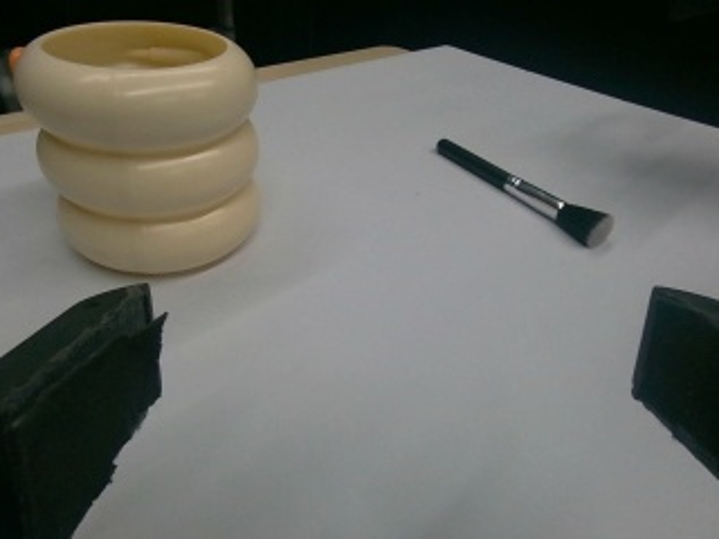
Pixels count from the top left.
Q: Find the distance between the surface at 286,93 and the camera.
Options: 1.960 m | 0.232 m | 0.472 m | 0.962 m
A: 0.472 m
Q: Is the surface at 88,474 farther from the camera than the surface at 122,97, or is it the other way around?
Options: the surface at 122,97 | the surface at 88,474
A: the surface at 122,97
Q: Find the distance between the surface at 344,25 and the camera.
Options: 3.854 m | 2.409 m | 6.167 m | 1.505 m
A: 1.505 m
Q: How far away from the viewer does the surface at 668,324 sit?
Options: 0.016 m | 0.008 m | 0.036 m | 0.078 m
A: 0.078 m
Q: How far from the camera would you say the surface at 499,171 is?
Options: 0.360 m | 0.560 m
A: 0.360 m
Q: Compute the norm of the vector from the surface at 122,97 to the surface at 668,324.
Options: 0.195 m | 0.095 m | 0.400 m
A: 0.195 m
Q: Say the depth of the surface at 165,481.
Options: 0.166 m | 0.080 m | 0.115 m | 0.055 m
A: 0.166 m
